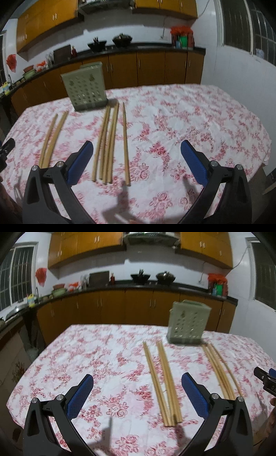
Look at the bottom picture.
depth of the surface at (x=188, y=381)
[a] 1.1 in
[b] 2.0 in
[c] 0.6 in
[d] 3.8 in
[d]
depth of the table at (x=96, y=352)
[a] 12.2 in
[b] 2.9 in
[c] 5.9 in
[a]
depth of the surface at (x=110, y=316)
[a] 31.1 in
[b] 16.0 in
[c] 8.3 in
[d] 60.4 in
[d]
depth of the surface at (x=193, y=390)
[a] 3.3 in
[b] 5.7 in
[a]
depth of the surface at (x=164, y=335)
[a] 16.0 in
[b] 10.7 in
[a]
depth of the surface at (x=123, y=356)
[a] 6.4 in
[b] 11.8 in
[b]
